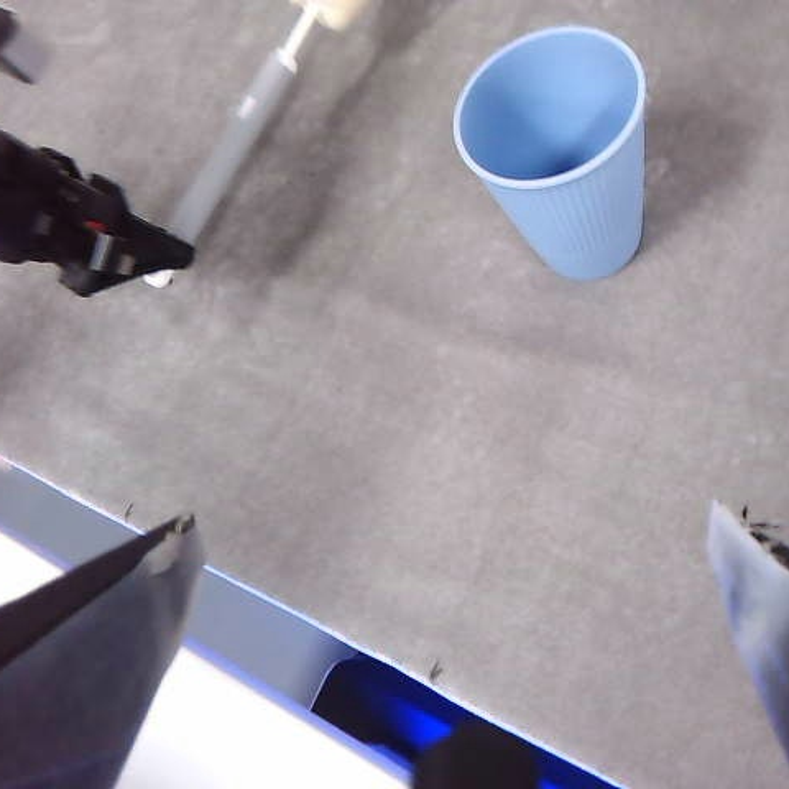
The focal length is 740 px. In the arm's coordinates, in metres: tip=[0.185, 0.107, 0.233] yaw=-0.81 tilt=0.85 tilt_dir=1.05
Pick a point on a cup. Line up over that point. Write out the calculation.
Cup: at (551, 114)
Where the gripper would land: (613, 655)
Offset right in the image ≈ -0.003 m
Offset up in the image ≈ 0.245 m
Image right, in the arm's axes = (cos(yaw), sin(yaw)) = (cos(-0.81), sin(-0.81)) = (0.689, -0.724)
Image up, in the arm's axes = (-sin(yaw), cos(yaw)) = (0.724, 0.689)
Move = offset right · image right + offset up · image up = -0.003 · (0.689, -0.724) + 0.245 · (0.724, 0.689) = (0.175, 0.171) m
Target = tip + move = (0.185, 0.107) + (0.175, 0.171) = (0.360, 0.278) m
Length of the move = √(0.175² + 0.171²) = 0.245 m
Lined up before the move (within 0.02 m)? 0.245 ≥ 0.02, so no
